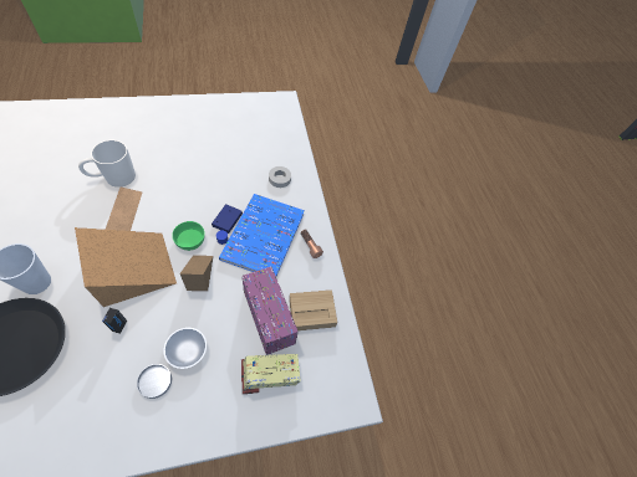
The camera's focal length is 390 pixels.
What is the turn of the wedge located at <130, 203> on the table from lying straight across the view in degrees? 90°
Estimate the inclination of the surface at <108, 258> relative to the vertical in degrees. 56°
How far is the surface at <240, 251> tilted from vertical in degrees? 90°
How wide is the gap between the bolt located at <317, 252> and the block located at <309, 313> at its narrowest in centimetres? 10 centimeters
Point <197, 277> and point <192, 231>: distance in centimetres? 18 centimeters
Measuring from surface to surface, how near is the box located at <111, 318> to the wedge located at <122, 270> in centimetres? 4 centimeters
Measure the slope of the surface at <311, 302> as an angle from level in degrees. 0°
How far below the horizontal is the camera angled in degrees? 57°
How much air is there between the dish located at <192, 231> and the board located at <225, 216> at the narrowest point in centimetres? 3 centimeters
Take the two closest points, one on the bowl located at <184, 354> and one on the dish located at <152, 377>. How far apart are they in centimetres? 1 centimeter
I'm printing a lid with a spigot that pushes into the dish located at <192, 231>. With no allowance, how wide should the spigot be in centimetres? 7 centimeters
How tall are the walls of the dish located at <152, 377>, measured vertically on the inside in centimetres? 1 centimeter
